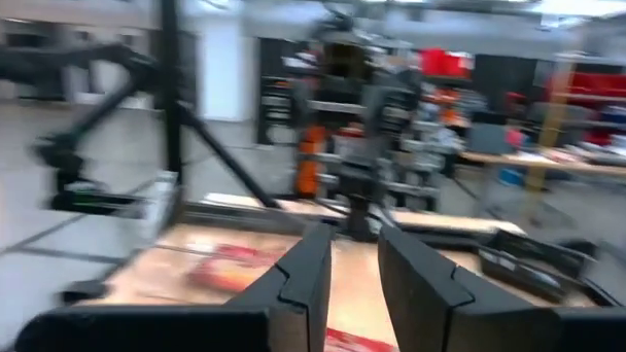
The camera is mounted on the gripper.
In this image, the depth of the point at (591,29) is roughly 3.97 metres.
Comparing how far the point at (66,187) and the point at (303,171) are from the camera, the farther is the point at (303,171).
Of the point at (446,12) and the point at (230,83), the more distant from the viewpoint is the point at (230,83).
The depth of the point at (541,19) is 4.04 metres.
